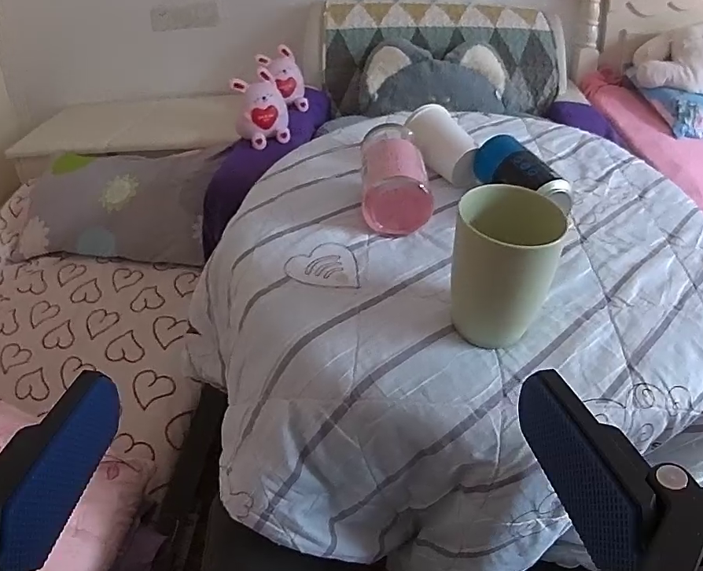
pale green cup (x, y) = 506,264
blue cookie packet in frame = No
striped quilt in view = Yes
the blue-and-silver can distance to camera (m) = 0.46
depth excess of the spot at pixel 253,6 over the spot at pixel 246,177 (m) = 0.45
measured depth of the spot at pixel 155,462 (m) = 0.75
